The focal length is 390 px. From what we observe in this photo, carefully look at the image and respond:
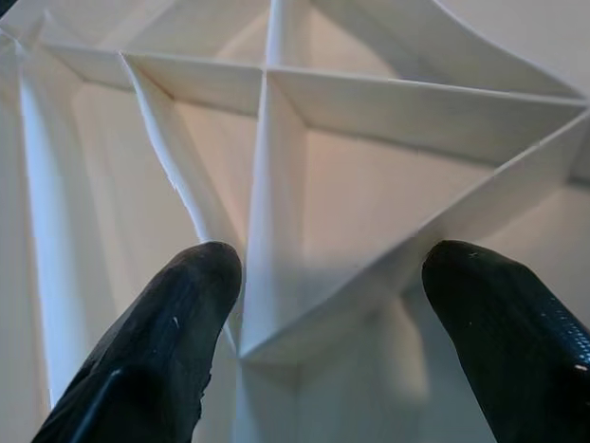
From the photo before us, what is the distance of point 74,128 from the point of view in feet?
0.609

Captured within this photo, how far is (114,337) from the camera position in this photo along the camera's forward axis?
0.207 ft

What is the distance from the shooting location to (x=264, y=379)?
101mm

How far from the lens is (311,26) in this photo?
0.147 m

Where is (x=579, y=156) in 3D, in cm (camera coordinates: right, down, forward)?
(6.5, -1.5, 8.6)

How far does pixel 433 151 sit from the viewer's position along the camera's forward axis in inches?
4.48

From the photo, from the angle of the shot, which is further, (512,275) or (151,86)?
(151,86)

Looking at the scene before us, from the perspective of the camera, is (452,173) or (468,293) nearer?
(468,293)

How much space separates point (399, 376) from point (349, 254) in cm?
3.6

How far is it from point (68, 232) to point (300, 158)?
96 mm

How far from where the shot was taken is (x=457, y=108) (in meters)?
0.093

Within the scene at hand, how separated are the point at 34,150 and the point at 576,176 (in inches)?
8.08

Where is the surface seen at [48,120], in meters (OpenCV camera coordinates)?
(-0.118, -0.048, 0.183)

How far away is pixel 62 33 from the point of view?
195mm

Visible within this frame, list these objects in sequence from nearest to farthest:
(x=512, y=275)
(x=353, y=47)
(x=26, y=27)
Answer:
(x=512, y=275), (x=353, y=47), (x=26, y=27)

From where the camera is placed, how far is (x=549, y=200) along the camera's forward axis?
0.096m

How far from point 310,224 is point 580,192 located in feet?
0.239

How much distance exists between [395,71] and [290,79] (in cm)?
3.5

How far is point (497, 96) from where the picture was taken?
84mm

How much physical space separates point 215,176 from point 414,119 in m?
0.073

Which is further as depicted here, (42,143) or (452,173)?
(42,143)

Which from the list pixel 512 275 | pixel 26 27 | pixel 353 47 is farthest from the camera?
pixel 26 27

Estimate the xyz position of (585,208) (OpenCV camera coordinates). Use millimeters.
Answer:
(70, -3, 90)
